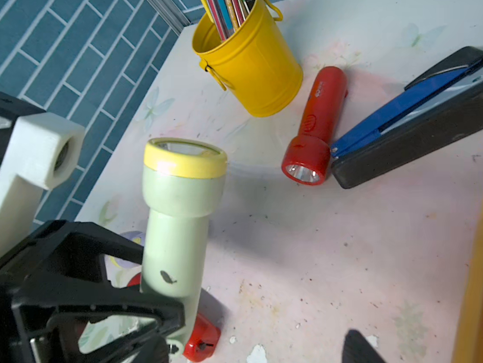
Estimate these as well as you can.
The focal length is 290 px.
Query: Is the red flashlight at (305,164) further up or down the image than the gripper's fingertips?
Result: up
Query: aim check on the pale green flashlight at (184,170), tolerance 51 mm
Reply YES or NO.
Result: YES
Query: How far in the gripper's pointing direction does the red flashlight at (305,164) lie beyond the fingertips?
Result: roughly 19.2 cm
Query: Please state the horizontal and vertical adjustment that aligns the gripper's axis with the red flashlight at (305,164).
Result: 5.4 cm right and 2.7 cm down
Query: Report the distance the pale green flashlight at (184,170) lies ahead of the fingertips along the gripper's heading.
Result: roughly 8.3 cm
